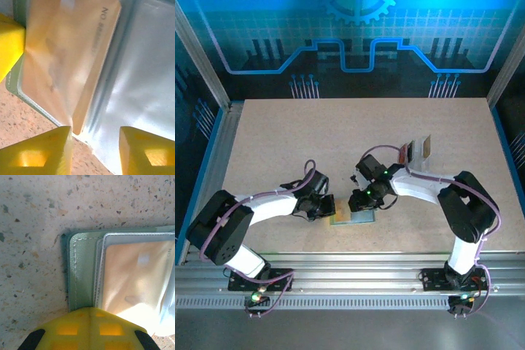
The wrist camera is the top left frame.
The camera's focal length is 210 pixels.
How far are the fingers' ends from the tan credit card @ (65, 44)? 2 inches
